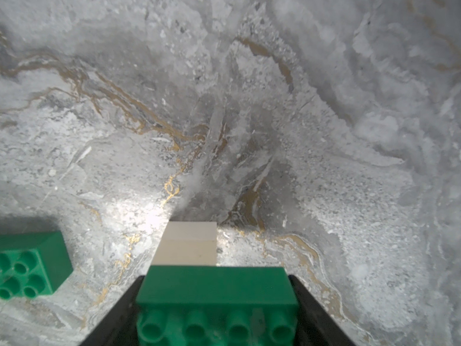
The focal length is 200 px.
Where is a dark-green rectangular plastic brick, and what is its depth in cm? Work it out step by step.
Pixel: (213, 310)
Endpoints: (141, 310), (297, 310)
Span in the image = 297 - 141 = 156 px
Real span: about 5.4 cm
Depth = focal length * real span / span in the image = 200 * 5.4 / 156 = 6.9 cm
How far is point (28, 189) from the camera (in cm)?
12.3
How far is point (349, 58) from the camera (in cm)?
10.2
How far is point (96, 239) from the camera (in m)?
0.132
